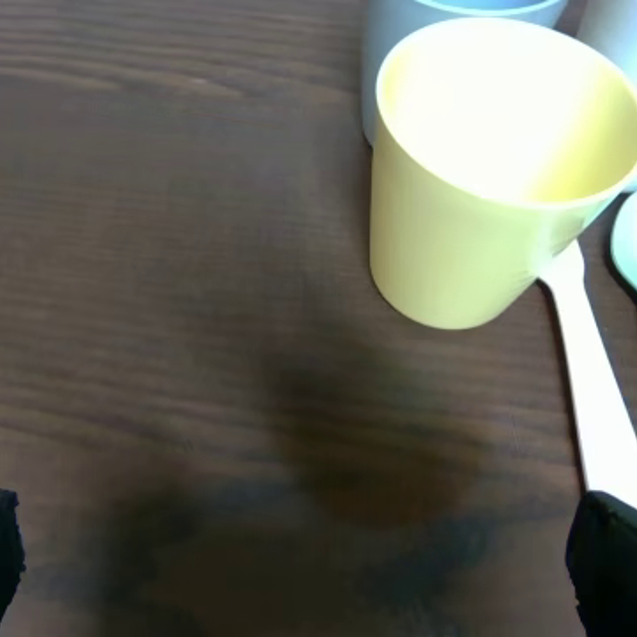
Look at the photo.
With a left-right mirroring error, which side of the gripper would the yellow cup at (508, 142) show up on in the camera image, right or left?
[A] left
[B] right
A
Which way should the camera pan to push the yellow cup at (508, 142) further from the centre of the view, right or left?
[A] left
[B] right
A
